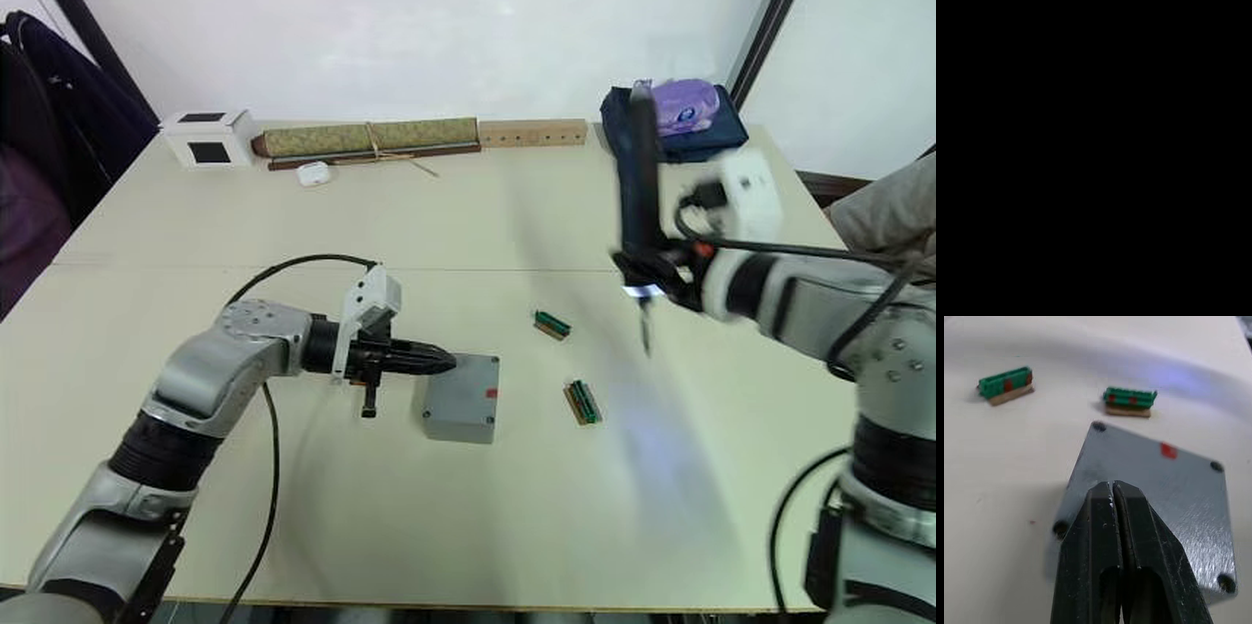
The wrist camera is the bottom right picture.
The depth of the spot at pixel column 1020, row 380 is 8 in.
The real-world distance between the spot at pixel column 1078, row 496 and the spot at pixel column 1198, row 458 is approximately 3 in.
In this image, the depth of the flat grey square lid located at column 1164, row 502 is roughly 5 in.
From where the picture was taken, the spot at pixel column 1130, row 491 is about 4 in away.
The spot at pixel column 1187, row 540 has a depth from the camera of 4 in.
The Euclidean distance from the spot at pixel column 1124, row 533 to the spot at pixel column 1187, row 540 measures 2 in.
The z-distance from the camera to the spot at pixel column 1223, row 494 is 5 in.
